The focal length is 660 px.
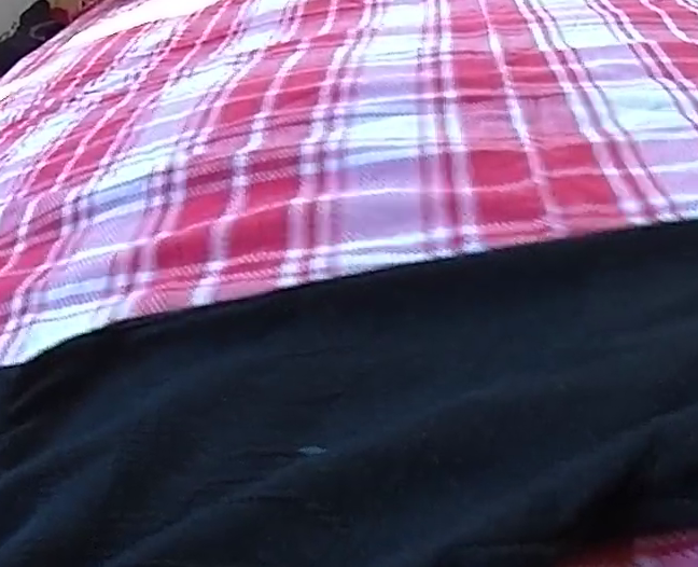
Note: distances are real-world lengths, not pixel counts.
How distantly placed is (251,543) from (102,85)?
61.2 centimetres

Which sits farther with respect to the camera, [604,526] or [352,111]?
[352,111]

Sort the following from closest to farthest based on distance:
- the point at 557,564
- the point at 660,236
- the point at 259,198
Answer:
the point at 557,564
the point at 660,236
the point at 259,198

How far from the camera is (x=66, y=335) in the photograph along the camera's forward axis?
0.999 ft

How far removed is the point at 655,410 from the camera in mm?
182

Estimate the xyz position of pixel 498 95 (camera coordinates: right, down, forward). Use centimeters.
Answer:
(9.3, -12.4, 40.9)

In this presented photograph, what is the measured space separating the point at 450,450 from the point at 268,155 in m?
0.25

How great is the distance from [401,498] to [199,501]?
6.7cm

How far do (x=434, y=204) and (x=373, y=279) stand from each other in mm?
70

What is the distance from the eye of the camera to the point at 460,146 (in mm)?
361

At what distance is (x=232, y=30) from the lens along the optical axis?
2.353 feet

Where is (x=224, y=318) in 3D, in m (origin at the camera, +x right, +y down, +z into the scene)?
(-0.052, 0.014, 0.273)

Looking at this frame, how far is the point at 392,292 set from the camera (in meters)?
0.26

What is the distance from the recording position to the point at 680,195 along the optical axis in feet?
0.93

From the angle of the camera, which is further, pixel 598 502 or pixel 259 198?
pixel 259 198

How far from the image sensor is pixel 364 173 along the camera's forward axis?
35.5 centimetres

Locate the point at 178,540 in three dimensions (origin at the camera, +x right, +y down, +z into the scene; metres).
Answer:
(-0.053, 0.075, 0.183)

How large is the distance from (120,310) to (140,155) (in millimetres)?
173

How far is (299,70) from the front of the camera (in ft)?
1.63

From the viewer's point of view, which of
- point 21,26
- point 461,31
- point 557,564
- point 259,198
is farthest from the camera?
point 21,26

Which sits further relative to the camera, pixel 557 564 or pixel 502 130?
pixel 502 130

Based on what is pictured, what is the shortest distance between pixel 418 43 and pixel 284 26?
21.0 centimetres

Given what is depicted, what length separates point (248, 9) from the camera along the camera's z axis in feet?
2.58
